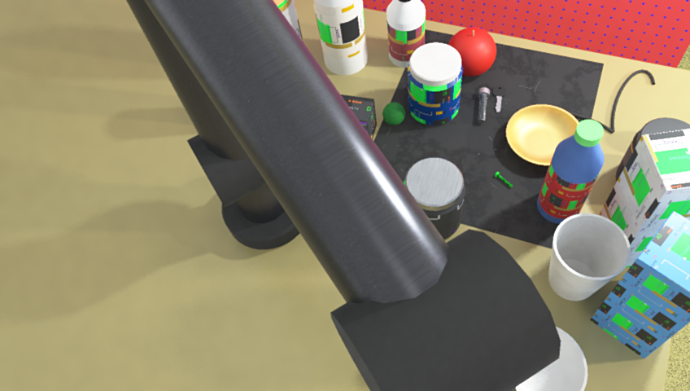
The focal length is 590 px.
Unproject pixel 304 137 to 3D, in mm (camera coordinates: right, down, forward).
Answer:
(-25, -35, 359)

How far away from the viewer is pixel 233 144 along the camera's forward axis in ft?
2.25

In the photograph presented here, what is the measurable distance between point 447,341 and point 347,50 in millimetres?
713

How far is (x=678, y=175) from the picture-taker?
61.7cm

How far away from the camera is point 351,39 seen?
37.20 inches

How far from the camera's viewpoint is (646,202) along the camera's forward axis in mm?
659

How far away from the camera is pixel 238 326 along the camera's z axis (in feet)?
2.64

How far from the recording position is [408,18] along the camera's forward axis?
3.008 feet

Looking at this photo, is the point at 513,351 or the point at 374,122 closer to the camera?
the point at 513,351

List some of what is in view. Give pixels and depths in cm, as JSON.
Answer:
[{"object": "bolt", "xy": [482, 103], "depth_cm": 93.1}, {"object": "ball", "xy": [394, 113], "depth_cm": 91.8}, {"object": "jar", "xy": [438, 192], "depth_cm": 75.8}]

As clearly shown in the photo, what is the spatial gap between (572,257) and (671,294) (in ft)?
0.66

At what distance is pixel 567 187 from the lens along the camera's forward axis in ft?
2.46

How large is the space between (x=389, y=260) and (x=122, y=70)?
2.916 feet

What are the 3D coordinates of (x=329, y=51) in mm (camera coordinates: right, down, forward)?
(-25, -237, 973)

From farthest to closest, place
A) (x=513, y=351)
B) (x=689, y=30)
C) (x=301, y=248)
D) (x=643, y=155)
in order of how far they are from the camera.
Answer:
(x=689, y=30), (x=301, y=248), (x=643, y=155), (x=513, y=351)

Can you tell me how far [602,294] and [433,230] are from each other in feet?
1.66

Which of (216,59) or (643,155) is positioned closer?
(216,59)

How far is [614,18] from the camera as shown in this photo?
1176 millimetres
